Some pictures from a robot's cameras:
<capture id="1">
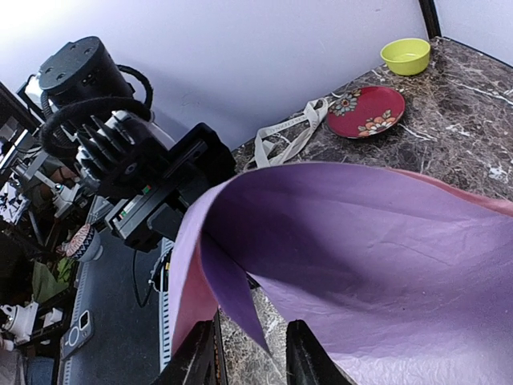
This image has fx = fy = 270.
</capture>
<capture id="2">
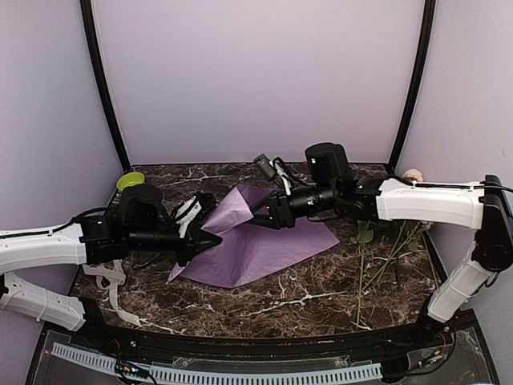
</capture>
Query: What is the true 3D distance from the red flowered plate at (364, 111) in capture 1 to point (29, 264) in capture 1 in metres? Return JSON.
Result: {"estimate_m": 3.341}
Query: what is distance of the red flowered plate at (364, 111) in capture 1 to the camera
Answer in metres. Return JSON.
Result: {"estimate_m": 0.482}
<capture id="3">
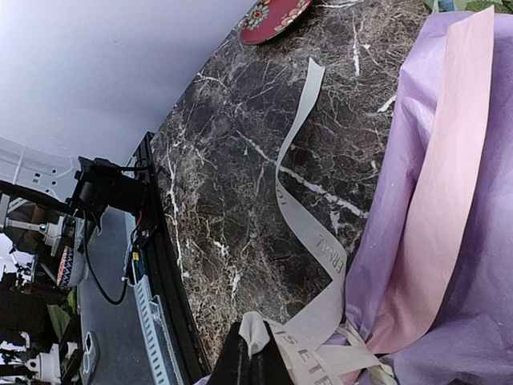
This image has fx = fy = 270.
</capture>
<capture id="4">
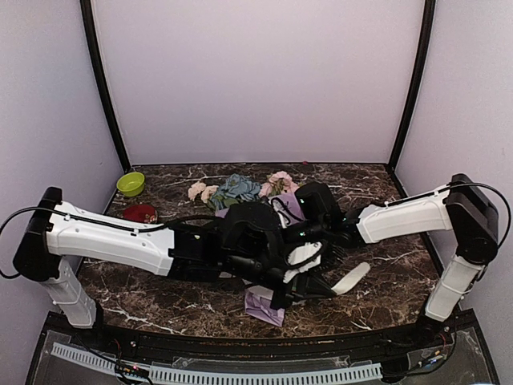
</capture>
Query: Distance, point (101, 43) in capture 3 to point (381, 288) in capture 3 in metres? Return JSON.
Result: {"estimate_m": 0.621}
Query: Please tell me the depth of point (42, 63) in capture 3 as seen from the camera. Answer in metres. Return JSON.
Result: {"estimate_m": 0.427}
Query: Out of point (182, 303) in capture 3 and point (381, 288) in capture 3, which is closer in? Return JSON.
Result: {"estimate": "point (381, 288) in capture 3"}
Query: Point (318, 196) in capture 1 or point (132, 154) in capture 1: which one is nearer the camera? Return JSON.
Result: {"estimate": "point (318, 196) in capture 1"}
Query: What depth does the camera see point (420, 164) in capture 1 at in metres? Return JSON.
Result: {"estimate_m": 0.354}
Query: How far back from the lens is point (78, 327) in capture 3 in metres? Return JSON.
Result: {"estimate_m": 0.626}
